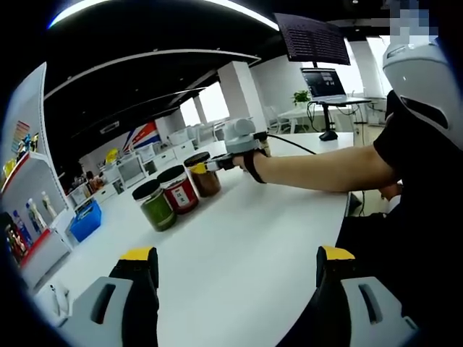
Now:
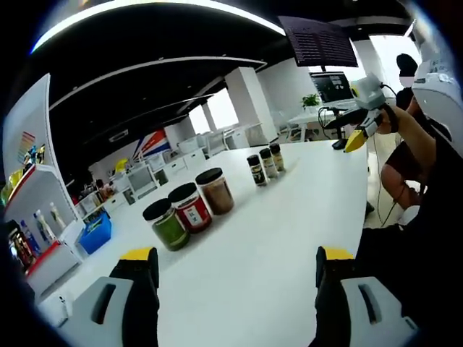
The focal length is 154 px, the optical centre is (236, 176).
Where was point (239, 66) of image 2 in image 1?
[233, 61]
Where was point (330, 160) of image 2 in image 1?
[317, 151]
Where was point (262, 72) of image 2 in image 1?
[256, 67]
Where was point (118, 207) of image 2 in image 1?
[107, 198]
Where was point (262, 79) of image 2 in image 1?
[255, 75]
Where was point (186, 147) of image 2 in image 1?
[176, 138]
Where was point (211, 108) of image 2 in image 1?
[202, 101]
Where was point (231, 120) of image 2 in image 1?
[222, 113]
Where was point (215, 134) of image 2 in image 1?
[205, 127]
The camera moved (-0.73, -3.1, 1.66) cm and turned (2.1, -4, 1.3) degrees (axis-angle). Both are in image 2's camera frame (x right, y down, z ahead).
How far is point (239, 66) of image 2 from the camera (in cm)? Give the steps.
Same point in image 1: (233, 61)
Lens distortion: too large to triangulate
Estimated depth ≈ 379.5 cm
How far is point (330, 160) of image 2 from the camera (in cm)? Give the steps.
Same point in image 1: (317, 151)
Lens distortion: too large to triangulate
Estimated depth ≈ 50.6 cm
